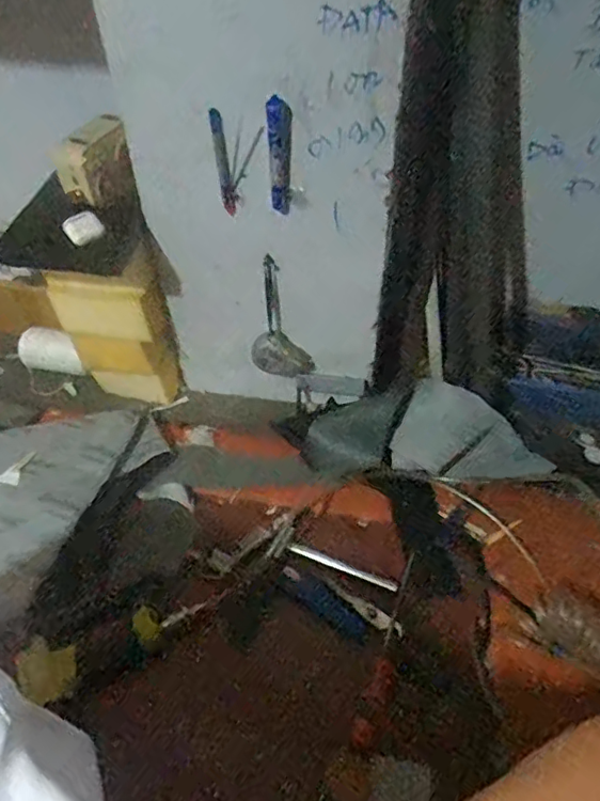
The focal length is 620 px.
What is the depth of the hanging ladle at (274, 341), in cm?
88.3
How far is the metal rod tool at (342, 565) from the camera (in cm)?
83.2
